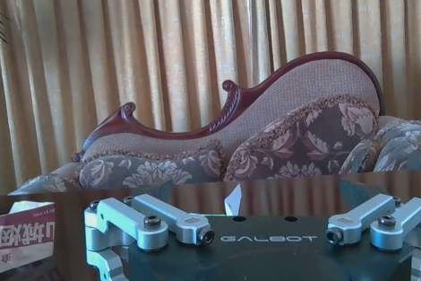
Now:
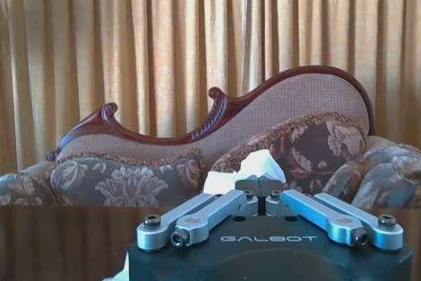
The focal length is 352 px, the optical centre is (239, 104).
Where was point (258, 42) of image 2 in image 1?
[264, 34]
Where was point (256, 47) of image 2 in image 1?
[263, 38]
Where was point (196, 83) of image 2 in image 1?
[208, 79]
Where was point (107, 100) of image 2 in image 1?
[122, 101]
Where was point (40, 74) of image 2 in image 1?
[56, 81]
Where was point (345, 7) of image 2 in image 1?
out of view
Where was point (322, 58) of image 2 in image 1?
[327, 45]
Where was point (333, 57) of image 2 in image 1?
[339, 42]
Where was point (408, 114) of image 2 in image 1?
[415, 93]
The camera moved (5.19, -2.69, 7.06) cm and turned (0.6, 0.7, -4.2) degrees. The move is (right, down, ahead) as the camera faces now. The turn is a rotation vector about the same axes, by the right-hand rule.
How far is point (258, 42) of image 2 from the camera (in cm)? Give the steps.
Match in image 1: (264, 34)
Lens distortion: small
With the camera's turn undone = (264, 34) rotated by (-0.6, -0.7, 4.2) degrees = (265, 40)
Shift in x = 265 - 258 = 7 px, too small to triangulate
Estimated depth: about 230.3 cm
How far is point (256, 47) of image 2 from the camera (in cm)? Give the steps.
Match in image 1: (263, 38)
Lens distortion: small
With the camera's turn undone = (263, 38) rotated by (-0.6, -0.7, 4.2) degrees = (263, 44)
Shift in x = 263 - 256 = 7 px, too small to triangulate
Estimated depth: about 230.1 cm
